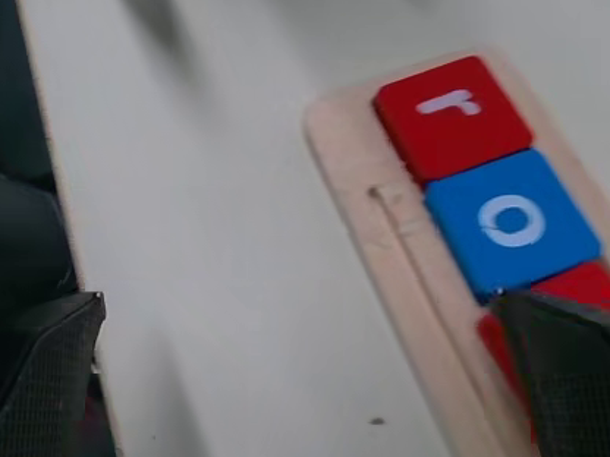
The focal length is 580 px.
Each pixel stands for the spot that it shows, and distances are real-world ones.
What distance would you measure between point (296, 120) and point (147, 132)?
0.047 meters

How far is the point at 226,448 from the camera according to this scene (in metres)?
0.135

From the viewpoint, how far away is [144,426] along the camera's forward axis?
138 mm

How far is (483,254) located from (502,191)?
0.017 metres

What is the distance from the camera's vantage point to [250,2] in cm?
20.3

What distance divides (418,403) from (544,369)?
5.3 cm

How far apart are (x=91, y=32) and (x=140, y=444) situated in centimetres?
14.3

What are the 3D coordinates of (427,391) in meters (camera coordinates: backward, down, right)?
(-0.137, 0.038, 0.028)

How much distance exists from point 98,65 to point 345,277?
114 millimetres

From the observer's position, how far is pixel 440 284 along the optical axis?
0.462 feet

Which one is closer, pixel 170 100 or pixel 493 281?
pixel 493 281

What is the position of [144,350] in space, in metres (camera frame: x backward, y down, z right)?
(-0.146, 0.032, -0.042)

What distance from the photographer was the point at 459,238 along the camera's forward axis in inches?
5.45

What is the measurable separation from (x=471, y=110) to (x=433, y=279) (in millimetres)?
45

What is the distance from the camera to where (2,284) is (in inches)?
13.71

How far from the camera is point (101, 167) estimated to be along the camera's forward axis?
174 mm

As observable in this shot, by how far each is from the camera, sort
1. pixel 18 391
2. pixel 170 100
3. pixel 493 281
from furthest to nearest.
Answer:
pixel 170 100, pixel 493 281, pixel 18 391

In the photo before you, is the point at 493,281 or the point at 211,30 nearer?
the point at 493,281

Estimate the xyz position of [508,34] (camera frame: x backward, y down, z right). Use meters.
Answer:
(-0.191, -0.061, 0.063)

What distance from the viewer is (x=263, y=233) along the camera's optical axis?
160 mm

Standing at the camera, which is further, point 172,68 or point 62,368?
point 172,68

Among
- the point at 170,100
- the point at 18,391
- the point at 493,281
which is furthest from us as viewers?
the point at 170,100

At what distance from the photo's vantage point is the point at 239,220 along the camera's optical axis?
0.163 metres
